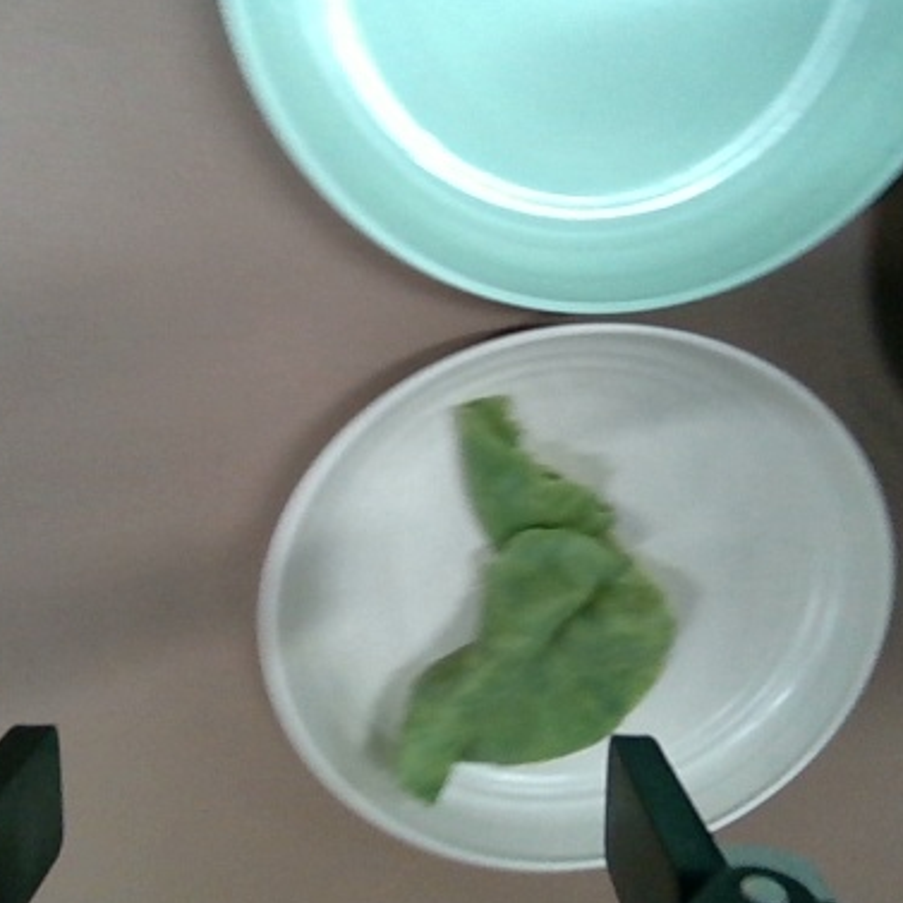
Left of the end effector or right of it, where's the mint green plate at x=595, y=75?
Right.
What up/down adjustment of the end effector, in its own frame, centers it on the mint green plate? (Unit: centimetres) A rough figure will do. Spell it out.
Fifteen centimetres up.
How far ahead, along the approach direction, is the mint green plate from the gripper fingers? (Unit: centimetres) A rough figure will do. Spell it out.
Ten centimetres.
